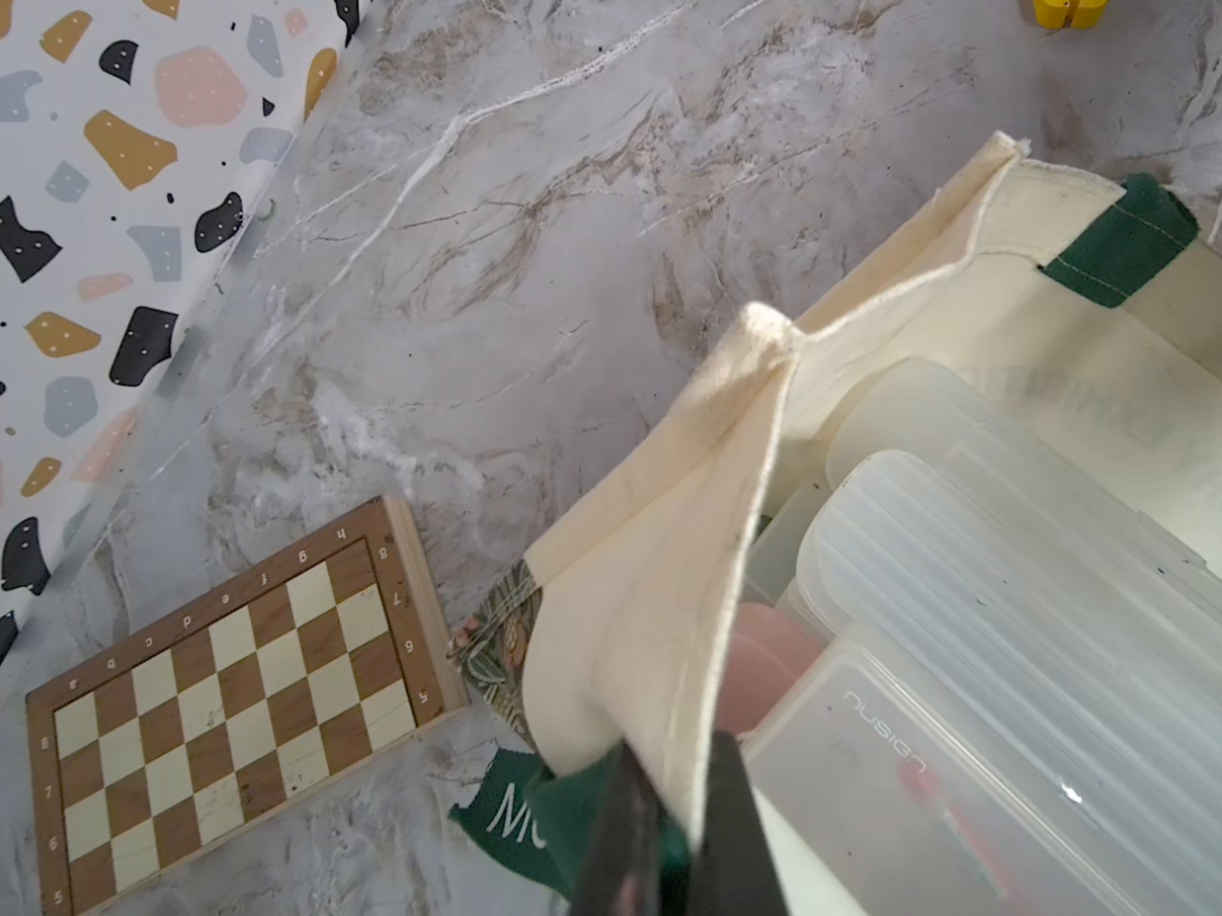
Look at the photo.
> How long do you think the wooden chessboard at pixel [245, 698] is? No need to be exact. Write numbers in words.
twenty-four centimetres
